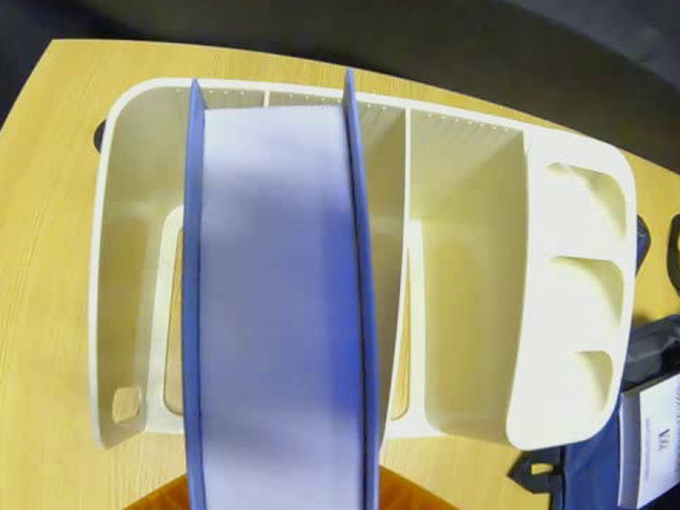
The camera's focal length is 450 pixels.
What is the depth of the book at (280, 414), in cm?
9.6
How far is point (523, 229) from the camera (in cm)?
22.2
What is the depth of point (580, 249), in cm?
22.4
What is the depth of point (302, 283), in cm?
10.0
